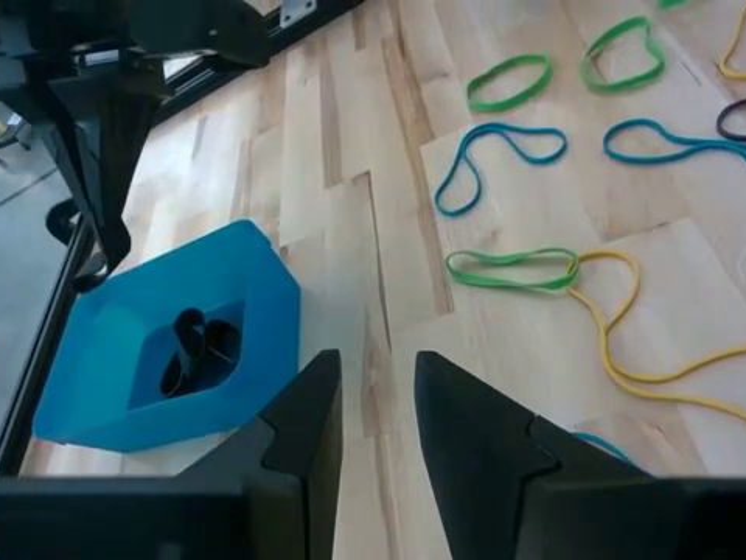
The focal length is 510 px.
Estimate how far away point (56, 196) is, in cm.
308.2
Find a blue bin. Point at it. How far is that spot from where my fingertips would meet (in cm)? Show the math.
Where the fingertips would meet: at (380, 372), depth ≈ 11.0 cm
Blue bin: at (213, 265), depth ≈ 37.6 cm
Ahead = object depth - fingertip depth = 37.6 - 11.0 = 26.6 cm
Right of the fingertips ≈ -10.0 cm
Down from the fingertips ≈ -3.3 cm
Total distance = √(ahead² + right² + down²) = √(26.6² + (-10.0)² + (-3.3)²) = 28.6 cm
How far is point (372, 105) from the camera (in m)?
0.46
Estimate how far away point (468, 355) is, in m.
0.28
